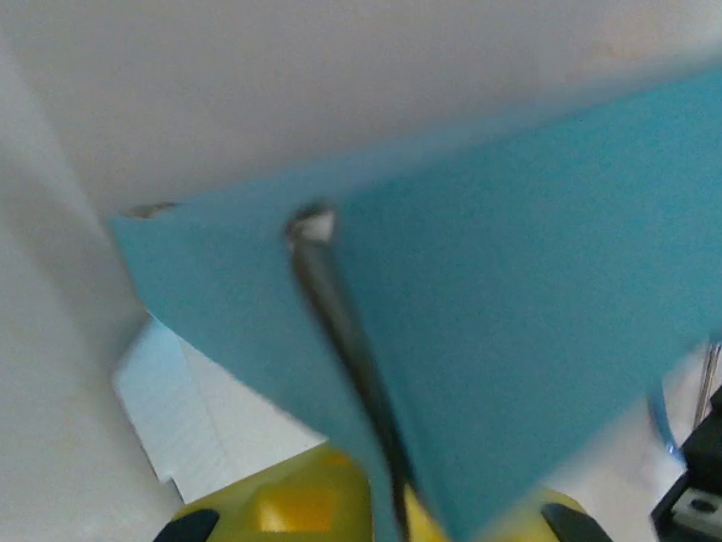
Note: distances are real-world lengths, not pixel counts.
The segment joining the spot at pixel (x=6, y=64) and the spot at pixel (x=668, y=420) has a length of 43.3 cm.
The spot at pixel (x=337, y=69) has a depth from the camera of 17.0 cm.
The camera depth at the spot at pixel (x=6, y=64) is 12.0 cm.
